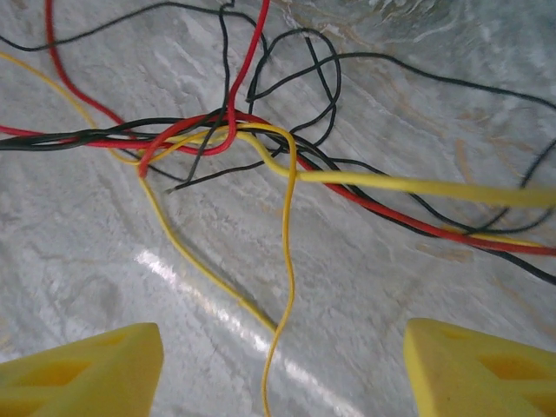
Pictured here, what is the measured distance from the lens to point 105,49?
187 mm

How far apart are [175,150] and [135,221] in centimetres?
4.4

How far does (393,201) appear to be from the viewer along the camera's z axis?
0.505 feet

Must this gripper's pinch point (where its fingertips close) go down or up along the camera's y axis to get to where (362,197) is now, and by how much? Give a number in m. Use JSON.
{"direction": "up", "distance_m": 0.041}

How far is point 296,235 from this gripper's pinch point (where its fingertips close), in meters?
0.074

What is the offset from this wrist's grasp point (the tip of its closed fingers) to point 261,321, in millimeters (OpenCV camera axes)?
(-10, 20, 73)

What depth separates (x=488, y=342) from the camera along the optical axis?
0.074 m

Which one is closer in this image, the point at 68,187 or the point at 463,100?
the point at 463,100

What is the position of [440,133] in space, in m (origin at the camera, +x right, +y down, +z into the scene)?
(0.072, -0.034, 0.150)

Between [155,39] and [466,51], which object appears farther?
[155,39]

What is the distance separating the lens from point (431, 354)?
0.260 ft

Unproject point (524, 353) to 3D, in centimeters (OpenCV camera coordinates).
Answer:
(5.2, 3.0, 7.1)

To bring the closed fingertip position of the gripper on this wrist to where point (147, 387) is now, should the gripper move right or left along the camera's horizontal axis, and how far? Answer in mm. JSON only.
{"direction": "left", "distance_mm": 34}

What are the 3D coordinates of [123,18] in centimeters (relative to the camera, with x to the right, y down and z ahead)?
(-8.6, -10.5, 18.5)

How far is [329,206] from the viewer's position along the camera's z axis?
16.0 cm

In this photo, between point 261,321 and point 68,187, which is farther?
point 68,187

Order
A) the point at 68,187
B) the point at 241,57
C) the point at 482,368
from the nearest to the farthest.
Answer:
the point at 482,368 < the point at 241,57 < the point at 68,187

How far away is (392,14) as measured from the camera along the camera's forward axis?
155 millimetres

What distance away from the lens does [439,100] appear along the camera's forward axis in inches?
5.92

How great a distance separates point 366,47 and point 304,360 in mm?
151

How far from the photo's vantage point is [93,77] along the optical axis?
0.620 ft

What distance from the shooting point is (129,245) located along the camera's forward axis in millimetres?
182

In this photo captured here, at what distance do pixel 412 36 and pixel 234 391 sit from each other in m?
0.190

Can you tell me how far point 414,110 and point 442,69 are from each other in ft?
0.071

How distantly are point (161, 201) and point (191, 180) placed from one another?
0.82 inches

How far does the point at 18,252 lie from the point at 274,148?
164mm

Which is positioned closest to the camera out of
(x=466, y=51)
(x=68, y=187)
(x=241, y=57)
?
(x=466, y=51)
